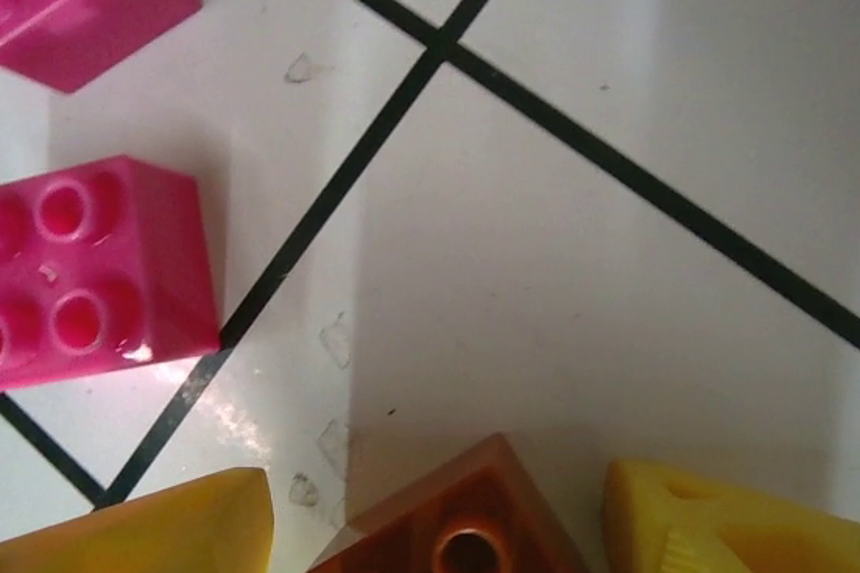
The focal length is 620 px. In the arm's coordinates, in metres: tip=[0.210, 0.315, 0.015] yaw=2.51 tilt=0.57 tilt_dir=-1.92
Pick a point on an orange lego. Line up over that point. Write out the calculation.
Orange lego: pixel (468, 555)
Spot straight below the gripper: (433, 496)
Gap right in the picture ~ 0.007 m
Gap up in the picture ~ -0.004 m
Picture right, in the arm's axes = (cos(yaw), sin(yaw)) = (cos(2.51), sin(2.51)) = (-0.807, 0.590)
Picture up, in the arm's axes = (-sin(yaw), cos(yaw)) = (-0.590, -0.807)
Move = gap right * picture right + gap up * picture up = 0.007 * (-0.807, 0.590) + (-0.004) * (-0.590, -0.807) = (-0.003, 0.007) m
Goal = tip + move = (0.210, 0.315) + (-0.003, 0.007) = (0.207, 0.322) m
Distance to move = sqrt((-0.003)**2 + 0.007**2) = 0.008 m
Lined up before moving (within 0.02 m)? 0.008 < 0.02, so yes
